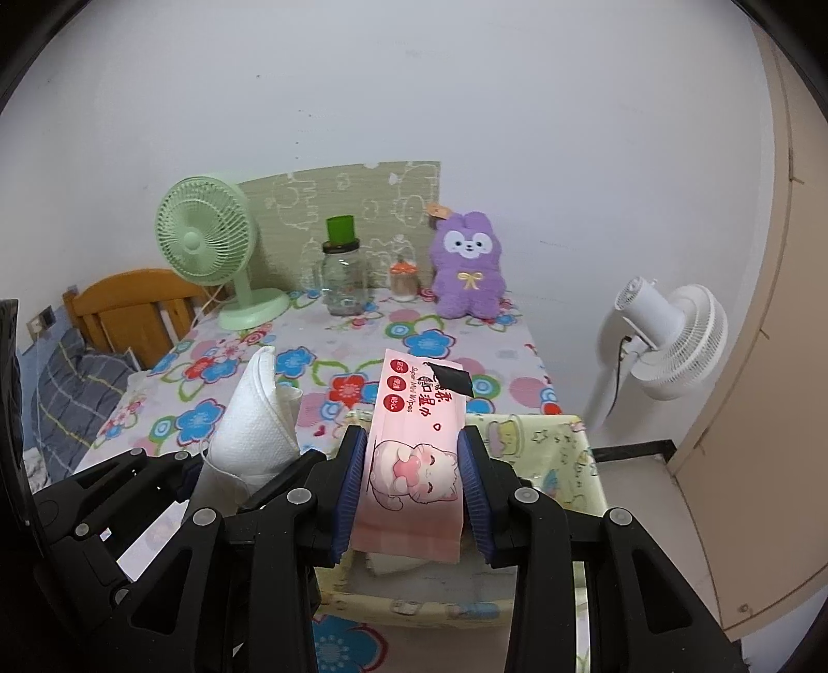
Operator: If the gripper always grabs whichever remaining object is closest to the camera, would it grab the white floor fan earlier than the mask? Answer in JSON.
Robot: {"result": "no"}
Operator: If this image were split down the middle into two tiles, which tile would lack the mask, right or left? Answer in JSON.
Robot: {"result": "right"}
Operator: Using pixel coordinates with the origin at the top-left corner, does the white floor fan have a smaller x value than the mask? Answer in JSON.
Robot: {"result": "no"}
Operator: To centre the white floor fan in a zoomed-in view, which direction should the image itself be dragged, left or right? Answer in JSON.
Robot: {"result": "left"}
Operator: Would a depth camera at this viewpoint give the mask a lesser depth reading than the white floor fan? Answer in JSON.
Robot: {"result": "yes"}
